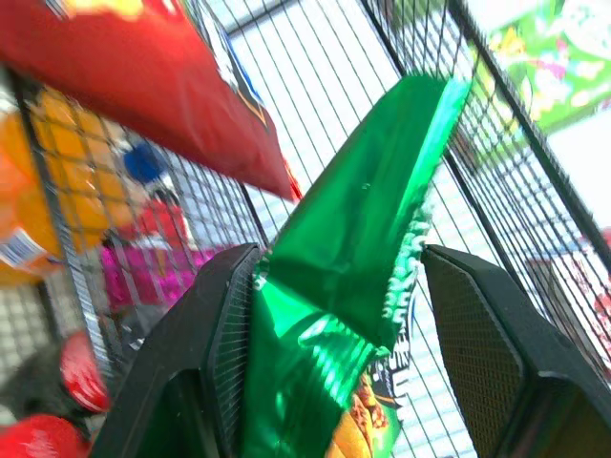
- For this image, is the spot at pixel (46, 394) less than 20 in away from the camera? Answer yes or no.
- Yes.
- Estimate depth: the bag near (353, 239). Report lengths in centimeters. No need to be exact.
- Approx. 8 cm.
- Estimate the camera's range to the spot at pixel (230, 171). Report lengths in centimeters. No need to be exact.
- Approx. 20 cm.
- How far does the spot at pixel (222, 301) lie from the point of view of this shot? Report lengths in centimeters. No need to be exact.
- Approx. 7 cm.
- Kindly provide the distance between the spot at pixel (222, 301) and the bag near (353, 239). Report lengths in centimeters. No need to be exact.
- Approx. 3 cm.
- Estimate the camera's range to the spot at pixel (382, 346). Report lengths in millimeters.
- Approx. 76 mm.
